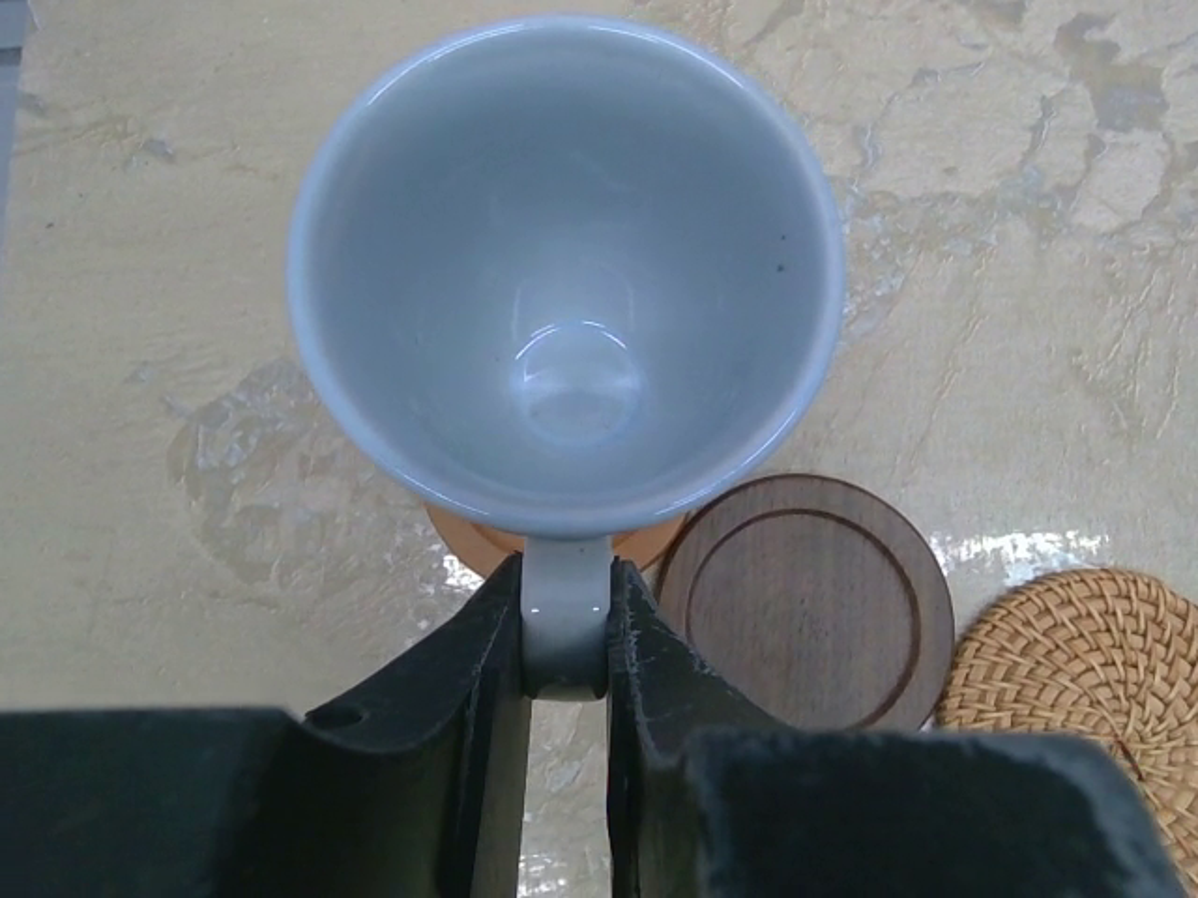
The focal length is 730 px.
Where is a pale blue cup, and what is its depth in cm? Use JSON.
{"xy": [568, 251], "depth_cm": 15.0}
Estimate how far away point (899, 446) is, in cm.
23.2
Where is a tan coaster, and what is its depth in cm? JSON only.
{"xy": [1088, 653], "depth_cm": 21.3}
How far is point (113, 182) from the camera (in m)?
0.264
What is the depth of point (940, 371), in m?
0.236
